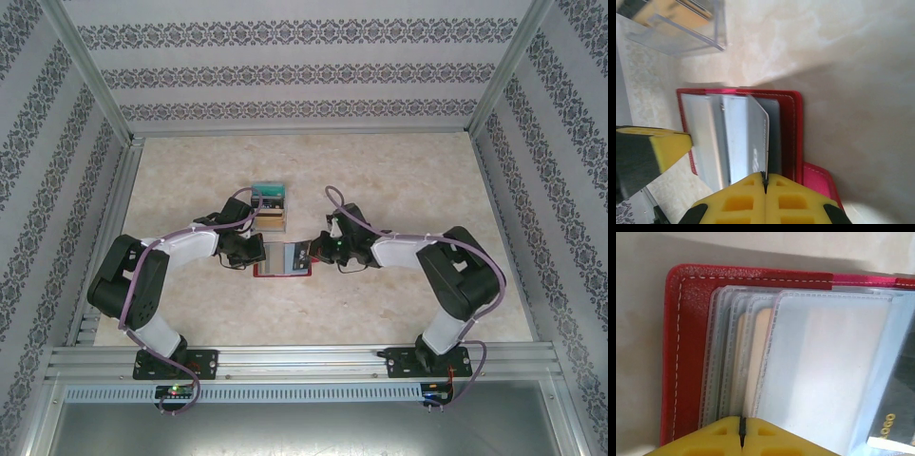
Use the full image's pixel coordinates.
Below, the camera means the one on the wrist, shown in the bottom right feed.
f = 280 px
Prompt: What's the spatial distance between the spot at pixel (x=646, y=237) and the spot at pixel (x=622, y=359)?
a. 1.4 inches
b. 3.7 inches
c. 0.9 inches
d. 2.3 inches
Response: a

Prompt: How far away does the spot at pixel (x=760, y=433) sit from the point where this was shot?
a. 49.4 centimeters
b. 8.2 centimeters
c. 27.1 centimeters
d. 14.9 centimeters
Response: b

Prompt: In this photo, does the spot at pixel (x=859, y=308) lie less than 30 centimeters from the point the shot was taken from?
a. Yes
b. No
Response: a

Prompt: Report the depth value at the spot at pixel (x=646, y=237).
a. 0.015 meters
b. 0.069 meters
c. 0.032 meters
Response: b

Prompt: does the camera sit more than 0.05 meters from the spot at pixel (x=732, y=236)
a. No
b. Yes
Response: b

